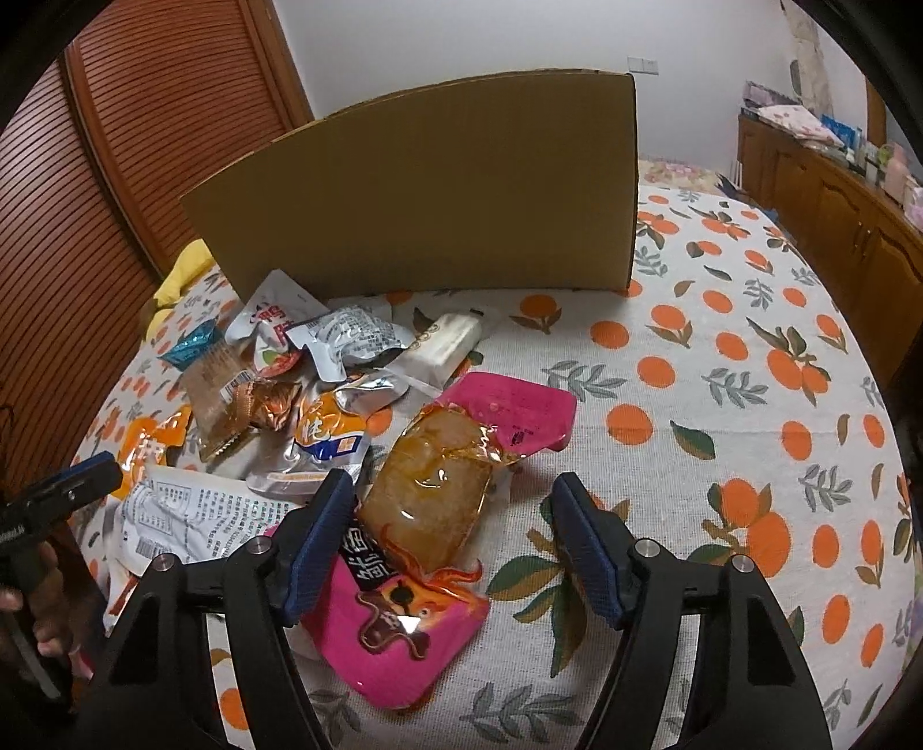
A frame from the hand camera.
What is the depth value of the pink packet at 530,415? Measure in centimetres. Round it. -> 12 cm
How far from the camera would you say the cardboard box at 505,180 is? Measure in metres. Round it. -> 0.15 m
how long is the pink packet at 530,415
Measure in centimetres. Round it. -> 5 cm
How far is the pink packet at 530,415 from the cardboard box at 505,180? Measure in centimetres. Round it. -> 11 cm
